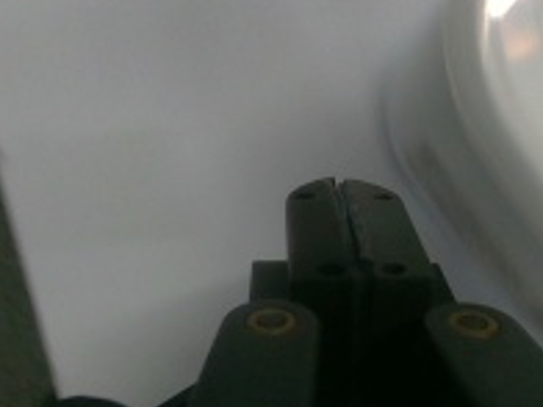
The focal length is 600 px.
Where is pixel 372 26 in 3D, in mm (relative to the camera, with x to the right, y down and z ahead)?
(27, -48, 165)

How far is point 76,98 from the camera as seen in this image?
0.155 metres

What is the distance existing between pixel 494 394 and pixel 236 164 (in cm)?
10.8

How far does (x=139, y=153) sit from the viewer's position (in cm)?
15.8

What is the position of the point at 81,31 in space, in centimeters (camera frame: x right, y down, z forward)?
(-4.7, -4.2, 15.5)

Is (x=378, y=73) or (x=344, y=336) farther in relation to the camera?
(x=378, y=73)

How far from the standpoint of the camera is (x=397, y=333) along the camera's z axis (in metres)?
0.084

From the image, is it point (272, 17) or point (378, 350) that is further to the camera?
point (272, 17)

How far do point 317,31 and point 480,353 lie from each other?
11.3 centimetres

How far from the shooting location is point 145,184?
158 millimetres

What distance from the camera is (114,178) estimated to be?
15.7 cm

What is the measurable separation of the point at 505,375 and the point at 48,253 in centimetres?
12.1

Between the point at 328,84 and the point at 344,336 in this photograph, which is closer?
the point at 344,336

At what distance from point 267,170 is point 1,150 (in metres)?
0.066

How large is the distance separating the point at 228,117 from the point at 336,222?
67mm

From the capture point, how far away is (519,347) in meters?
0.073

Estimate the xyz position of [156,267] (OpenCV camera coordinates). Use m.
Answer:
(-0.030, 0.017, 0.158)

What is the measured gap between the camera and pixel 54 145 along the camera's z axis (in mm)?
154

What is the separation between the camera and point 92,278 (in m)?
0.155

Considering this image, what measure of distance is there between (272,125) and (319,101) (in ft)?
0.047

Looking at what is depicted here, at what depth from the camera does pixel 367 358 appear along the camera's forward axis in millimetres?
86
